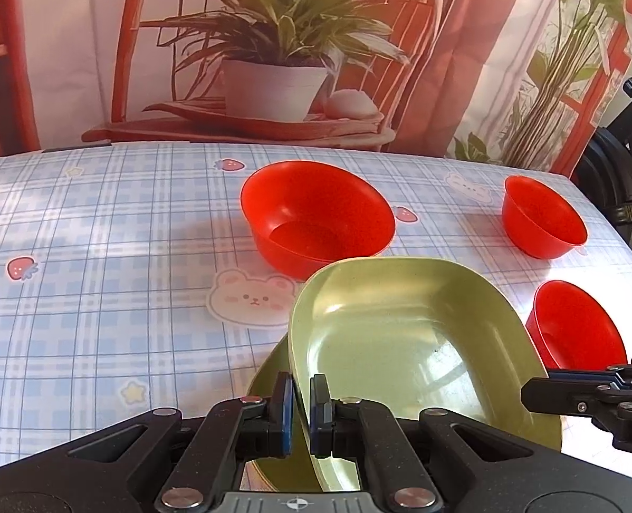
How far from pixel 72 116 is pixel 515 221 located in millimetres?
553

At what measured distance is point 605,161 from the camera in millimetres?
771

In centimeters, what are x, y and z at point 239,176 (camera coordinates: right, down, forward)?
(-7.6, -8.1, 38.6)

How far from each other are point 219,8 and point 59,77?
8.46 inches

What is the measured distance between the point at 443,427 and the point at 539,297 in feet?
0.854

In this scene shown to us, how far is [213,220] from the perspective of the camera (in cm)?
33.2

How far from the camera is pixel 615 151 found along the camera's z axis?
0.739m

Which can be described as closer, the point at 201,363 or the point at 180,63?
the point at 201,363

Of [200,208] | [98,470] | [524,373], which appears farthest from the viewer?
[200,208]

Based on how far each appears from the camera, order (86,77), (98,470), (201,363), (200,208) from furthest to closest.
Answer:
(86,77)
(200,208)
(201,363)
(98,470)

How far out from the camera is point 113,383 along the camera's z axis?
0.701 feet

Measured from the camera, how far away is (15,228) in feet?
0.904

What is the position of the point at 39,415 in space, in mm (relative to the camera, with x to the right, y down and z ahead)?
(-169, 94, 183)

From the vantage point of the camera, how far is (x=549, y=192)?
0.432 meters

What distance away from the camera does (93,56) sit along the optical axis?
381mm

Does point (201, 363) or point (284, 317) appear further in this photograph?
point (284, 317)

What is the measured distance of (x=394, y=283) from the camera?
212 millimetres

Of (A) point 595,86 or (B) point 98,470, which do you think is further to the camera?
(A) point 595,86

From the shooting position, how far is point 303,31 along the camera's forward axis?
0.443 metres

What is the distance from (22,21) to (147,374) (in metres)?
0.432

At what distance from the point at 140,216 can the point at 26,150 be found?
28.1 cm

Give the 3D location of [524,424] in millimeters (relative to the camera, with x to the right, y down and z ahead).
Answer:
(113, 86, 175)

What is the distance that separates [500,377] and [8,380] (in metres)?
0.303
